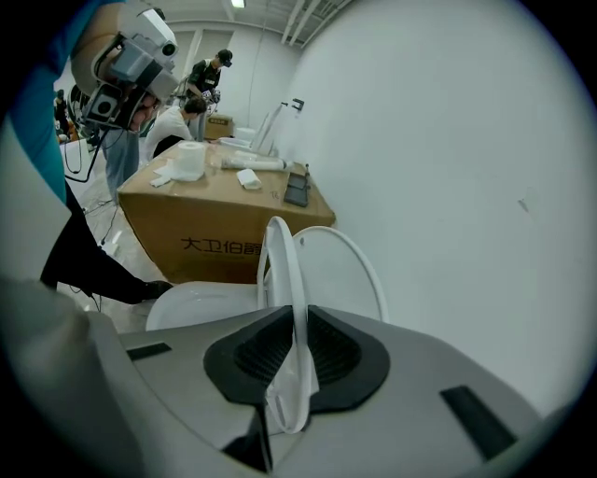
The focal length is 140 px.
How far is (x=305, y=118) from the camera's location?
1066mm

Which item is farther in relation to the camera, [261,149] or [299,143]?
[299,143]

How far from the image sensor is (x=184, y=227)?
1.402 ft

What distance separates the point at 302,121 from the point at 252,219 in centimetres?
123.4

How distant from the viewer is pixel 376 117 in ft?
1.271

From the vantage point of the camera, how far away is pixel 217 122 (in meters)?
2.392

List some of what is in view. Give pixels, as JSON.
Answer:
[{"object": "raised toilet seat", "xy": [279, 279]}]

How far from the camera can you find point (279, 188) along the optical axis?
0.593 m

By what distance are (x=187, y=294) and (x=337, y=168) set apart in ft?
2.615

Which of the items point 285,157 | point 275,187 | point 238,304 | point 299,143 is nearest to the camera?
point 238,304

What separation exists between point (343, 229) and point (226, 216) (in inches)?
16.97

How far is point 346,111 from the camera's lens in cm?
54.4

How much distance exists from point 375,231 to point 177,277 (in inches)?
38.86

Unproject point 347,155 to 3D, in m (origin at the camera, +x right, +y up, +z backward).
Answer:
(0.199, 0.347, -0.535)

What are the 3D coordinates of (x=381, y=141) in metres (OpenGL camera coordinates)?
(0.269, 0.317, -0.376)

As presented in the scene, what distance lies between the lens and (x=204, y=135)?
243.3cm

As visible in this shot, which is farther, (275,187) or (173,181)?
(275,187)

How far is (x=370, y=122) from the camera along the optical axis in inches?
16.28
